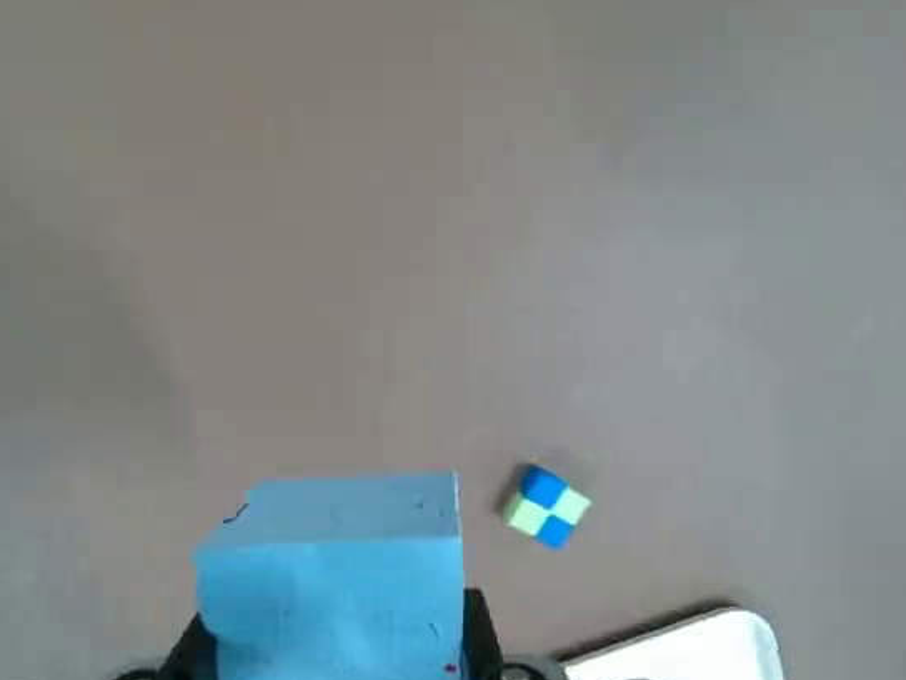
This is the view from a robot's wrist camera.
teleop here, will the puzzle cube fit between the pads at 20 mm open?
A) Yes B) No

B

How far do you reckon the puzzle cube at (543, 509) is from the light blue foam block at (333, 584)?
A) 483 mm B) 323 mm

B

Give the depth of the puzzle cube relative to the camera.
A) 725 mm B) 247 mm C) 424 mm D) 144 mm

C

